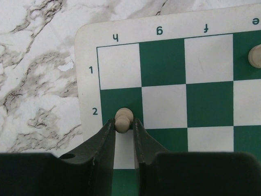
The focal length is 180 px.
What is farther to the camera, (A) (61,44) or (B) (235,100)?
(A) (61,44)

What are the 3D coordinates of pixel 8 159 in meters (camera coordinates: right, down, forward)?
(-0.023, 0.012, 0.033)

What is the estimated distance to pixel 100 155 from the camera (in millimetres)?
75

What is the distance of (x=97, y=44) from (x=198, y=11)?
8.7 cm

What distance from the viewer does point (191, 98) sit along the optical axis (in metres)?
0.15

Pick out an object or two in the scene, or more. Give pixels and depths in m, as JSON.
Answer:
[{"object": "board", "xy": [211, 102], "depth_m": 0.144}]

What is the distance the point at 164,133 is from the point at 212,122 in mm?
41

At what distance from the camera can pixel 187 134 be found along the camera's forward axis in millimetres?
150

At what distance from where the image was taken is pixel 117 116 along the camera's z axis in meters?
0.14

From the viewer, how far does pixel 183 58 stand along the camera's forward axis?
0.14 m

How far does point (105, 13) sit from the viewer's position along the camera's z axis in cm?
15.3

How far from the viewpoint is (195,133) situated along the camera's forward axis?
0.15m

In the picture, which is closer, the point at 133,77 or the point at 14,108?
the point at 133,77

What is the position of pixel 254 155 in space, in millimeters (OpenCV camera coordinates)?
(103, 48, 143)

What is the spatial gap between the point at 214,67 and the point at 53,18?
0.15m

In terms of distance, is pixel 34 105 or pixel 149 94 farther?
pixel 34 105

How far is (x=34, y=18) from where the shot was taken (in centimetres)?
16.4

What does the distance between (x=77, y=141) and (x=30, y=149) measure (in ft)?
0.17
